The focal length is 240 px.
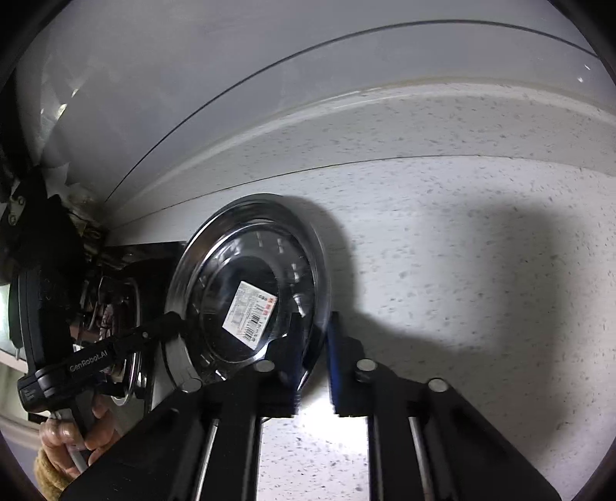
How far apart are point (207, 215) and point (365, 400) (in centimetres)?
24.0

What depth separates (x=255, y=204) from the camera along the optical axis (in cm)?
17.3

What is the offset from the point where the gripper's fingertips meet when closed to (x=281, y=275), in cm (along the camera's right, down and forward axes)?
(-1.9, -2.7, 3.0)

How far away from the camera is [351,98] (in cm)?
12.9

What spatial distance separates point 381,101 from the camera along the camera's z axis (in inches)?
4.85

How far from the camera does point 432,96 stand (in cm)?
10.5

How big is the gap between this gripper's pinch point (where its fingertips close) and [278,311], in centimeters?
3.1

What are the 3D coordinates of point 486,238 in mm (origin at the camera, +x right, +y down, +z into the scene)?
(100, -13, 102)

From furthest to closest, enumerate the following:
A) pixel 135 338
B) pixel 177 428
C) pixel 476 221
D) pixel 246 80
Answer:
pixel 135 338, pixel 246 80, pixel 476 221, pixel 177 428

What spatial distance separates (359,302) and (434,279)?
4.4cm

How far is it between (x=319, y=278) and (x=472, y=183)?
0.114m

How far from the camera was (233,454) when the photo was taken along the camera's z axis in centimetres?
4.1

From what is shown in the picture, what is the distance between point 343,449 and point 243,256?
155mm

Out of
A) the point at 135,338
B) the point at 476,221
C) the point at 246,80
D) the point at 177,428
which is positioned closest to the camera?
the point at 177,428

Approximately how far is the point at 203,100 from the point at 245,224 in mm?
124

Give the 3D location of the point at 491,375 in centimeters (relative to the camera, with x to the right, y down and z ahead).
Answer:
(9.1, 5.7, 7.8)

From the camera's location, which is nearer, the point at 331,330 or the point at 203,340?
the point at 331,330

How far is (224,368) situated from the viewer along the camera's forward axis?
0.159 metres

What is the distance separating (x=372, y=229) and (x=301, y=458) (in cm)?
15.3

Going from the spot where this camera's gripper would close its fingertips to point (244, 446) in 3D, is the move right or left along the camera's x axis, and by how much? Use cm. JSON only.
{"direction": "left", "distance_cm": 1.7}

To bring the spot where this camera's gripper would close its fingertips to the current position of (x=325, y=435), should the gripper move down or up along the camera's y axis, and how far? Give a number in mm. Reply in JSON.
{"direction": "down", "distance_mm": 65}

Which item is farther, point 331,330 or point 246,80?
point 246,80

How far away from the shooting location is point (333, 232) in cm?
15.2

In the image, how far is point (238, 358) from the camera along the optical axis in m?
0.157

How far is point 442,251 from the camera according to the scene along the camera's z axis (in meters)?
0.114

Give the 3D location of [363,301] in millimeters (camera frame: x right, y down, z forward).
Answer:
(32, 23, 128)

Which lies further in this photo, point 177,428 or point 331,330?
point 331,330
